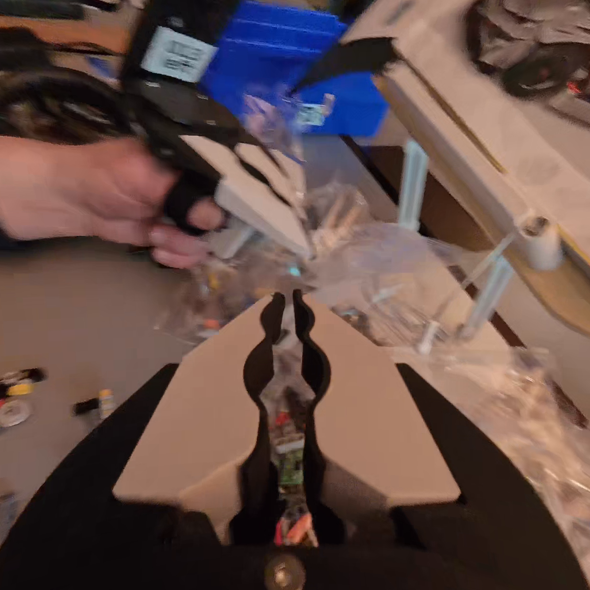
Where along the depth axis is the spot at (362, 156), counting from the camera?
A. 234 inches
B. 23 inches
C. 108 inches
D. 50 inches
B
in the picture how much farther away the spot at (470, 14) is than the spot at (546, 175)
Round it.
3 inches
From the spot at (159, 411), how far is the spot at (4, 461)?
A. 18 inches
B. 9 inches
B
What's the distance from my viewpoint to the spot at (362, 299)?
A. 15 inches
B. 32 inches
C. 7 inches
A
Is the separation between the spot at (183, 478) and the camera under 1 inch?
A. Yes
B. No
B
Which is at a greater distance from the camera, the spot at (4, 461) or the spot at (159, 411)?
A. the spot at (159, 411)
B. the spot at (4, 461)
B
